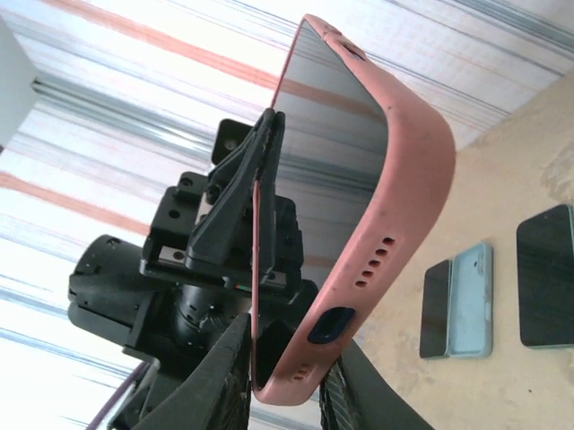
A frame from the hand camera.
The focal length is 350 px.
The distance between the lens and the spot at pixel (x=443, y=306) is 51.9 cm.
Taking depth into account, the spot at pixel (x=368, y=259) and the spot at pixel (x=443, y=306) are 53.1 cm apart.
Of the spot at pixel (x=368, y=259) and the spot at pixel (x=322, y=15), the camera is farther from the spot at pixel (x=322, y=15).
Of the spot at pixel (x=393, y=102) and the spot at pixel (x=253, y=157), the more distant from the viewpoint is the spot at pixel (x=253, y=157).
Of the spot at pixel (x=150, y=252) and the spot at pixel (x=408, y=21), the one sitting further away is the spot at pixel (x=408, y=21).
